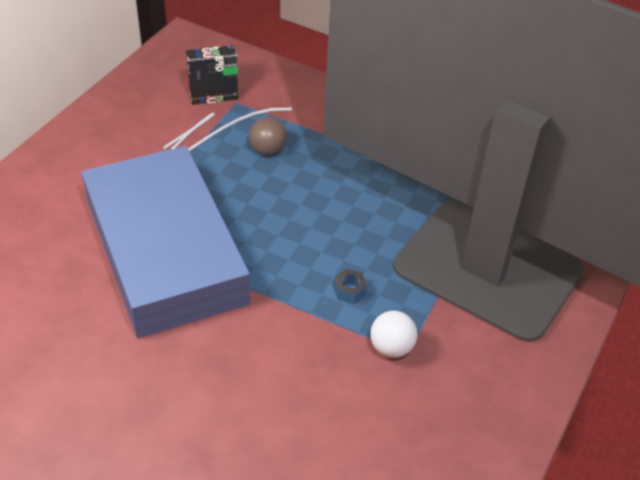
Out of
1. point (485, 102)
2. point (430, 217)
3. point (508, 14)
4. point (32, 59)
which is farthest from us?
point (32, 59)

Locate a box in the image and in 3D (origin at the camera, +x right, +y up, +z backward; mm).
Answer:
[212,74], at (-166, 256, -1438)

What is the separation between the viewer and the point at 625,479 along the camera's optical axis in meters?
2.10

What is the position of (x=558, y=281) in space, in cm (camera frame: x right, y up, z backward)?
(31.6, -5.5, -123.2)

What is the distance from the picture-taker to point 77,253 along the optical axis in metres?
1.25

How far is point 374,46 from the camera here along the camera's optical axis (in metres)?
1.13

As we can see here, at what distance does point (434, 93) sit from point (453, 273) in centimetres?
25.3

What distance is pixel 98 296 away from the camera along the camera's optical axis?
47.27 inches

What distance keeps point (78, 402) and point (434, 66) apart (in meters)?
0.57

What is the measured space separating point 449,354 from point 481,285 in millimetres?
117

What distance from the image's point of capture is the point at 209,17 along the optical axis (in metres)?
3.29

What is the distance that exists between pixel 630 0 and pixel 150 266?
2.84 meters

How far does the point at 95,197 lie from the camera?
123.6 cm

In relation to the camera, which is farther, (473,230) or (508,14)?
(473,230)

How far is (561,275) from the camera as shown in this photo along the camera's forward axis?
4.067 ft

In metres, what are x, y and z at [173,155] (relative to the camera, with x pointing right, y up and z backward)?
(-0.204, 0.118, -1.298)

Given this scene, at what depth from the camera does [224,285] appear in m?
1.15
